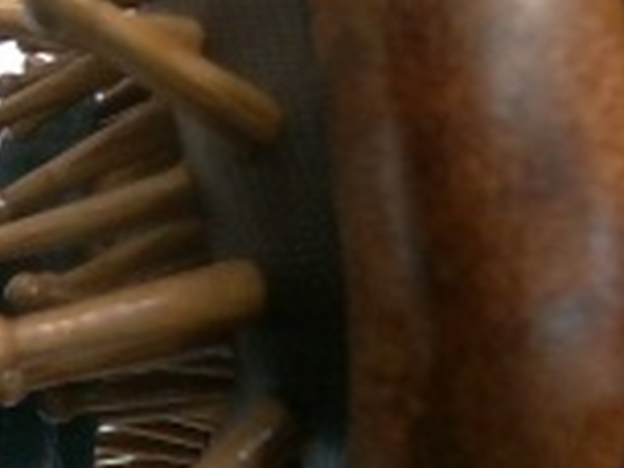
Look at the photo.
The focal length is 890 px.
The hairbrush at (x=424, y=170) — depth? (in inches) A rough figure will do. Close to 2 in.
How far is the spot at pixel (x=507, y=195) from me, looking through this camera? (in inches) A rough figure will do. Roughly 2 in from the viewpoint.
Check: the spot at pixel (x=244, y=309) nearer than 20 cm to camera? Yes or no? yes
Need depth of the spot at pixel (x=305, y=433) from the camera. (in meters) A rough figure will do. 0.07 m or so.
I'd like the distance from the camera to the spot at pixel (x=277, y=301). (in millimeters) 70 mm.
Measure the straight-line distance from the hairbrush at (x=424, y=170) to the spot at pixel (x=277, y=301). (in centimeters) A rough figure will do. They're about 2 cm apart.
